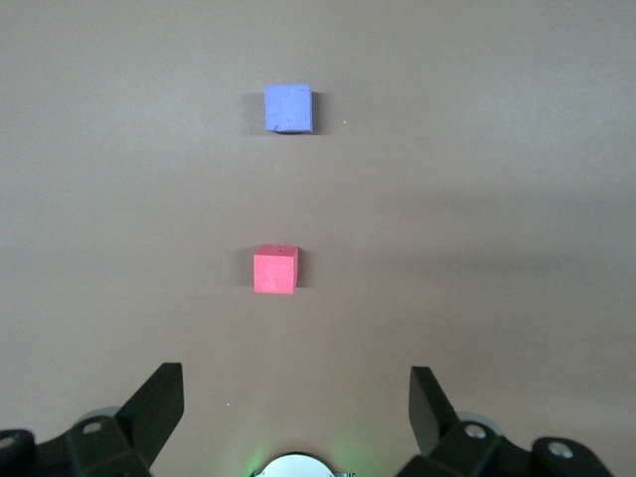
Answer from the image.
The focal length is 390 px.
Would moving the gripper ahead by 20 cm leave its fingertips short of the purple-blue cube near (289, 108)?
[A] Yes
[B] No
A
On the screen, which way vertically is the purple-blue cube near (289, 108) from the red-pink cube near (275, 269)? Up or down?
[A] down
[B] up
B
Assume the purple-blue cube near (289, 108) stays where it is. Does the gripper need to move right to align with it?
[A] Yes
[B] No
B
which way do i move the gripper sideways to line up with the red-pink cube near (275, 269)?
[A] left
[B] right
A
